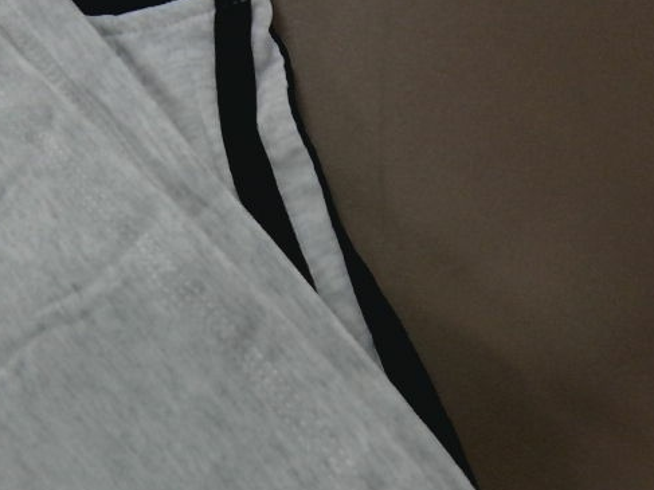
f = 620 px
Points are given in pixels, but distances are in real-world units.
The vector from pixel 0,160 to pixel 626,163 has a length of 18 cm.
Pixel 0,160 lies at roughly 18 cm from the camera.
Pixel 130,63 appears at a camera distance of 18 cm.
